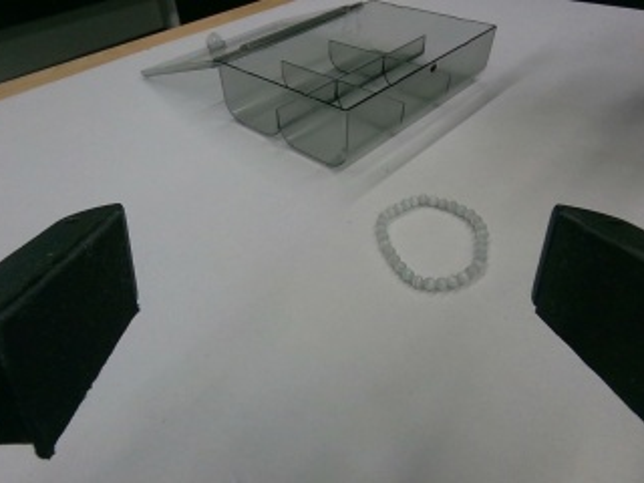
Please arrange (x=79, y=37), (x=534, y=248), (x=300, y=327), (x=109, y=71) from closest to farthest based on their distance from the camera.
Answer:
(x=300, y=327), (x=534, y=248), (x=109, y=71), (x=79, y=37)

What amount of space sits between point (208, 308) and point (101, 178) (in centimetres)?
14.7

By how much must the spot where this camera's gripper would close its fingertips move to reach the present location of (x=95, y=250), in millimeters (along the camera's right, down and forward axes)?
(-46, 0, -35)

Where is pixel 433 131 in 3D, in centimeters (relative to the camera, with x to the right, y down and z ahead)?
(8.1, -8.0, 32.4)

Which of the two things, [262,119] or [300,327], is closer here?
[300,327]

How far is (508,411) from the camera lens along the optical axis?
0.170m

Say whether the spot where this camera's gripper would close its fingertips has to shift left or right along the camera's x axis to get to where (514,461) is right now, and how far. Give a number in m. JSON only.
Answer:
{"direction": "right", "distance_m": 0.063}

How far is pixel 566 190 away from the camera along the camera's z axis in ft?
0.883

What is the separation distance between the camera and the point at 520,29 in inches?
18.72

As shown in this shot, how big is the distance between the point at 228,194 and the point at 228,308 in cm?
9.2

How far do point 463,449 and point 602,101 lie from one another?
0.313 meters

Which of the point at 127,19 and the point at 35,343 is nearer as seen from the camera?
the point at 35,343

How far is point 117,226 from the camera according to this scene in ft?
0.277

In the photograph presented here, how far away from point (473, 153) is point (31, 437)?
292 millimetres

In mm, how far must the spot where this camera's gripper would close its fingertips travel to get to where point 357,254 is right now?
122

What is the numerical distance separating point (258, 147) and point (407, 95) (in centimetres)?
11.0

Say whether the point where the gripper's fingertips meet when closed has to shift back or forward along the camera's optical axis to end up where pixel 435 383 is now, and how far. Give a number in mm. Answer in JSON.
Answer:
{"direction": "forward", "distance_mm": 67}

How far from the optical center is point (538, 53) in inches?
16.72

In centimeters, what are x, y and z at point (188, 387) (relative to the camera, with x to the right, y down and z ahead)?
(-5.6, 6.1, 17.9)

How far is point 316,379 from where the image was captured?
181mm

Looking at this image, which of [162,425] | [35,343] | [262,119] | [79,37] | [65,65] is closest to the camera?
[35,343]

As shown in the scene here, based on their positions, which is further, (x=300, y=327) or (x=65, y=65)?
(x=65, y=65)

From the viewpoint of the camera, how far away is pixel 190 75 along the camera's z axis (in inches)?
16.17

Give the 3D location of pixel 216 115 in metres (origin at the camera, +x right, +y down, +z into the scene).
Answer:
(-0.086, -0.102, 0.351)

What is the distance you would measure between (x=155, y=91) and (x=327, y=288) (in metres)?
0.278

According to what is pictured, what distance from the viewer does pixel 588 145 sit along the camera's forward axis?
0.997 feet

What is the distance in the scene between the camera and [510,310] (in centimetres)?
20.4
